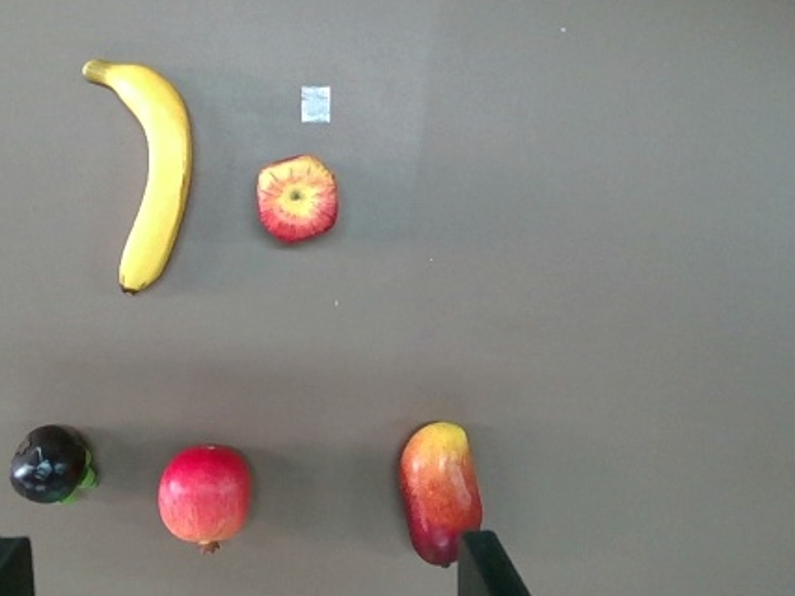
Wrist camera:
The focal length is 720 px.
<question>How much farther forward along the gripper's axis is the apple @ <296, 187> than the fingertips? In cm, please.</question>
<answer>approx. 40.1 cm</answer>
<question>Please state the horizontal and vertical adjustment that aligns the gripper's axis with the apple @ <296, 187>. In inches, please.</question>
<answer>0.4 in to the right and 3.8 in up</answer>
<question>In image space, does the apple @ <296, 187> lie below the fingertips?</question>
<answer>no</answer>
